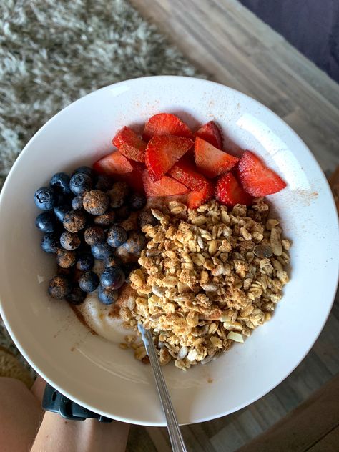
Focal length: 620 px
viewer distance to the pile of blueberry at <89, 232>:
37.2 cm
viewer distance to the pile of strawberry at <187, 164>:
38.2 cm
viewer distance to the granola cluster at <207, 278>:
35.9 cm
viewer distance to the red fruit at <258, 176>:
37.8 cm
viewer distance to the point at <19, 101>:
48.4 cm
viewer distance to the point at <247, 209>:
38.7 cm
